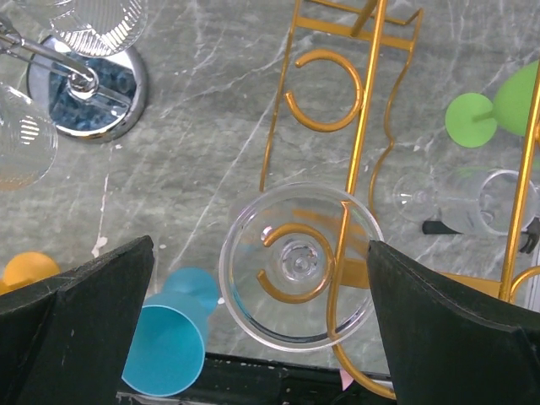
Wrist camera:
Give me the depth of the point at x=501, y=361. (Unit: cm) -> 6.1 centimeters
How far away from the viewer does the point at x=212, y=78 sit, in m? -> 0.479 meters
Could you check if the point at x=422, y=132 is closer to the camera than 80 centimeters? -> yes
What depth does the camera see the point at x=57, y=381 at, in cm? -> 8.5 centimeters
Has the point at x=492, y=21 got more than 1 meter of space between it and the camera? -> no
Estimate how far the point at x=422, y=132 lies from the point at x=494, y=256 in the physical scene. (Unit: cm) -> 20.3 centimeters
